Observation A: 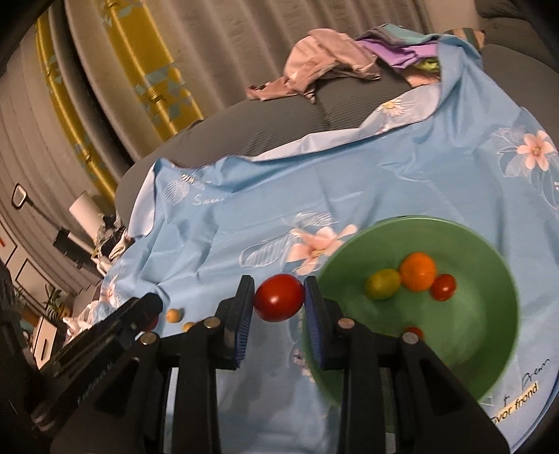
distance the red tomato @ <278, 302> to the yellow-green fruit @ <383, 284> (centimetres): 15.3
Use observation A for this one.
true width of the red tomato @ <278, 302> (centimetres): 2.9
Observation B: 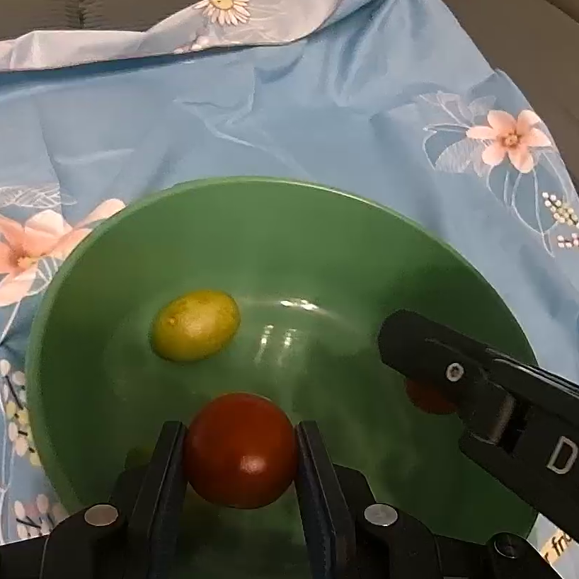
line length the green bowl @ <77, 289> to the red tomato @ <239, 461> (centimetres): 9.7
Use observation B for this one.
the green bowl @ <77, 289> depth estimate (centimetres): 15.9
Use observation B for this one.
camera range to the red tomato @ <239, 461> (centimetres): 9.9
